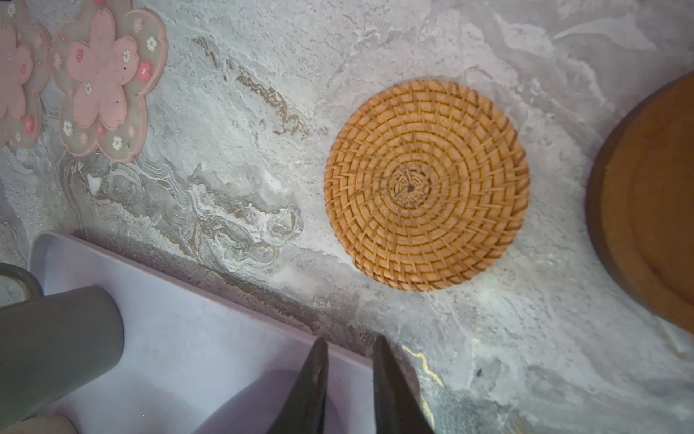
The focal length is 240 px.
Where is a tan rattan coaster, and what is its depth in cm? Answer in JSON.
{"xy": [427, 175], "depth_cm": 13.3}
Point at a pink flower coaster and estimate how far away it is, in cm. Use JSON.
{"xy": [109, 50], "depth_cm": 21.7}
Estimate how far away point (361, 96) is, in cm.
14.7
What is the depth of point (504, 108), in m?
0.125
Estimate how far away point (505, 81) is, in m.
0.124
